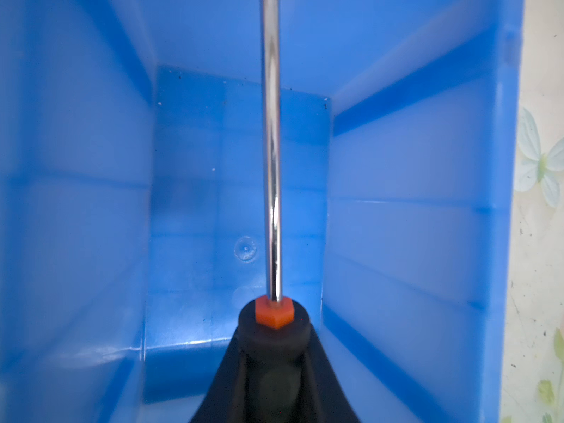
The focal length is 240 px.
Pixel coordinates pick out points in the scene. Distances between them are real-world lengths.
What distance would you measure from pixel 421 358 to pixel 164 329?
0.148 m

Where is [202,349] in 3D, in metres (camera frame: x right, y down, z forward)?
(-0.056, 0.089, 0.165)

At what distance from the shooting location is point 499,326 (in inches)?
3.58

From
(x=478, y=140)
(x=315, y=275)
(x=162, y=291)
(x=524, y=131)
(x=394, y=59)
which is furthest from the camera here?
(x=524, y=131)

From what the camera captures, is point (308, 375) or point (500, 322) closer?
point (308, 375)

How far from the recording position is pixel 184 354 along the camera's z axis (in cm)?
16.2

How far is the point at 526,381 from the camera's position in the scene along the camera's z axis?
0.937 feet

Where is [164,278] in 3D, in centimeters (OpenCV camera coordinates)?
(-7.7, 4.1, 15.4)

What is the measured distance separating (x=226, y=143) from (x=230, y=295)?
10.0 cm

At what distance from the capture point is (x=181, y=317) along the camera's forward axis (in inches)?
6.27

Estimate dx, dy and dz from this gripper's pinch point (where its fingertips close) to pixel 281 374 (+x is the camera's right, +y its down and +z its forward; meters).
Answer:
(0.003, -0.005, -0.027)

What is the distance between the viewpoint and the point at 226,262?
0.166 metres

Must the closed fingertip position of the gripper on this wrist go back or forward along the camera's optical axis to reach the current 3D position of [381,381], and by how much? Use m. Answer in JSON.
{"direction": "forward", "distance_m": 0.035}

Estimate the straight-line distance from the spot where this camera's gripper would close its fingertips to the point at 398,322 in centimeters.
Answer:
6.5

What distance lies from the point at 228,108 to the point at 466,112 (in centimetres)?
13.1

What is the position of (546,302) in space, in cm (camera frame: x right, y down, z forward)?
(31.0, 9.9, 29.1)

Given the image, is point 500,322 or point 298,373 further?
point 500,322

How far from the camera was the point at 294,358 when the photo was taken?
0.225 ft

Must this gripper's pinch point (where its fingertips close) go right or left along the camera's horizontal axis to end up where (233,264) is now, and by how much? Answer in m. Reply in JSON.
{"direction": "left", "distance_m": 0.031}

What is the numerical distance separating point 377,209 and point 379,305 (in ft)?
0.160

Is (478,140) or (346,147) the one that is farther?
(346,147)

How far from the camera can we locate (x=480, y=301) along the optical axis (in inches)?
3.50

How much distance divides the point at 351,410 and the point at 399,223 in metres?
0.085

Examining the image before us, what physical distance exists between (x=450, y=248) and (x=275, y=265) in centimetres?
7.1

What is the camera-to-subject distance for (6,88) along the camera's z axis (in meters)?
0.048

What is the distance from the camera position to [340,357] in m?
0.166

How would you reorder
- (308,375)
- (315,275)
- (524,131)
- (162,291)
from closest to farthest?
1. (308,375)
2. (162,291)
3. (315,275)
4. (524,131)
